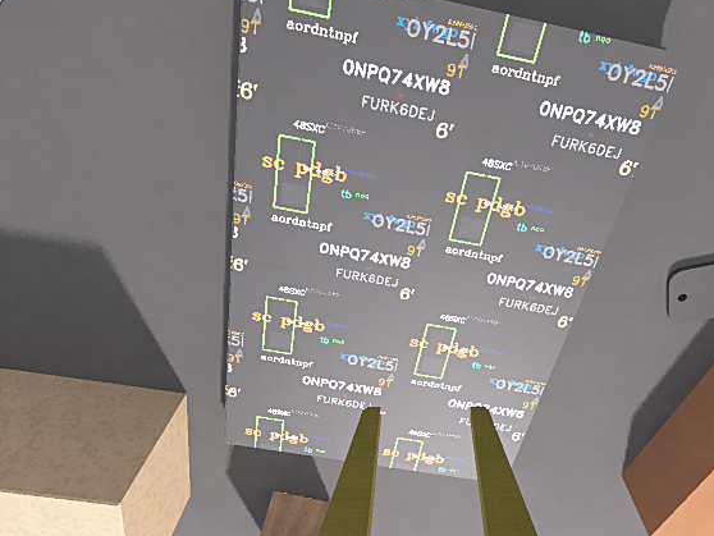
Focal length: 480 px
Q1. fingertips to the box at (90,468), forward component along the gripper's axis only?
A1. 1.4 inches

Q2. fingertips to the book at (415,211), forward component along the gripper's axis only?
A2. 2.9 inches

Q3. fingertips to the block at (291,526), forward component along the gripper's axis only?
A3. 2.6 inches

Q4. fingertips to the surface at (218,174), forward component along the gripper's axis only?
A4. 3.4 inches

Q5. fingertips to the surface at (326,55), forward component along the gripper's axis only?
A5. 2.8 inches

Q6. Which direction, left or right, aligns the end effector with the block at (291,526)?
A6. Left

